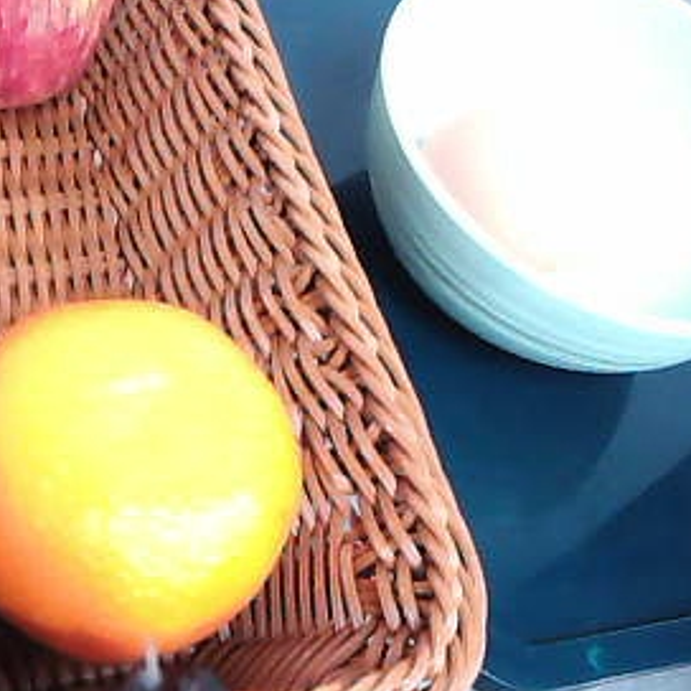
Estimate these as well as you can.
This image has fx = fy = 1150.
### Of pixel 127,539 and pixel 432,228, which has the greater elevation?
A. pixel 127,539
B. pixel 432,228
A.

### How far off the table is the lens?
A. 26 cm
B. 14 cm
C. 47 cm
A.

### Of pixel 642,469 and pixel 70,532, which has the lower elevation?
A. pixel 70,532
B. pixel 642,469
B.

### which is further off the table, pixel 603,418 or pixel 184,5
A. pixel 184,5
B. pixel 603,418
A.

